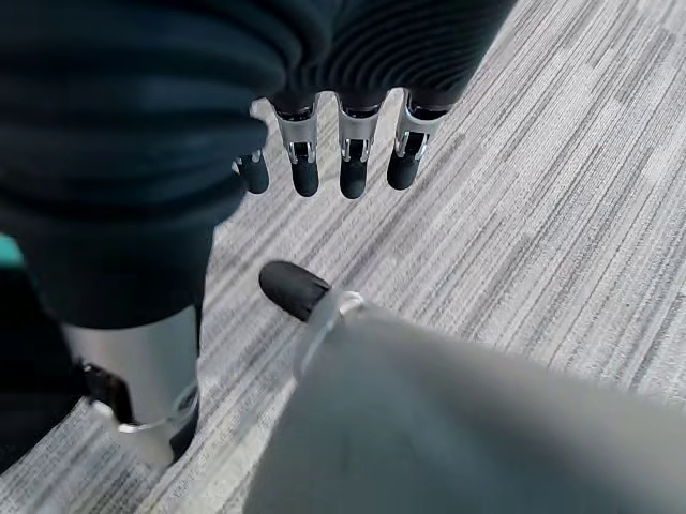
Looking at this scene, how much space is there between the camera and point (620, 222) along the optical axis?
524 mm

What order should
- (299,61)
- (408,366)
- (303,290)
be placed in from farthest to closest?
(303,290) > (408,366) > (299,61)

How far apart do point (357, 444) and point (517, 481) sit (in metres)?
0.058

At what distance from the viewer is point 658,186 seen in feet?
1.752

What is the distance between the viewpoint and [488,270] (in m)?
0.505

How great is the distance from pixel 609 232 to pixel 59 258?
674 mm

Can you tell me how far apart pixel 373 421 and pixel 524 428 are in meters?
0.059

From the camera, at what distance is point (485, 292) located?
50.0cm

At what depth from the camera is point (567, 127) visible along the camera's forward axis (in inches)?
21.49

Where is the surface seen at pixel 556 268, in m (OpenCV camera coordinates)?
(0.349, -0.007, 0.510)

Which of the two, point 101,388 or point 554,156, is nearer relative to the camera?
point 101,388

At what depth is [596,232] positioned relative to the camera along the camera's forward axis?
520mm

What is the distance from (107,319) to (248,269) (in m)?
0.426

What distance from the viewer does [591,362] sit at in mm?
487

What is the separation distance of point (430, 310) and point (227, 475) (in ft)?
1.156

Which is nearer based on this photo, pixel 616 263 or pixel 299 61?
pixel 299 61

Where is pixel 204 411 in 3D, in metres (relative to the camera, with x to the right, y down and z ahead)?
(-0.161, 0.184, 0.446)

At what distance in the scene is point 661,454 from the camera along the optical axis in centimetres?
14.9

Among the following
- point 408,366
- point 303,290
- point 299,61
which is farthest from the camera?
point 303,290

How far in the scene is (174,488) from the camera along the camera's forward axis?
42.9 centimetres

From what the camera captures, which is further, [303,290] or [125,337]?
[303,290]

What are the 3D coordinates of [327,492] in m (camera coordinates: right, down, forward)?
(0.001, 0.086, 0.132)

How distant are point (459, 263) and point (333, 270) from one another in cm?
18.9
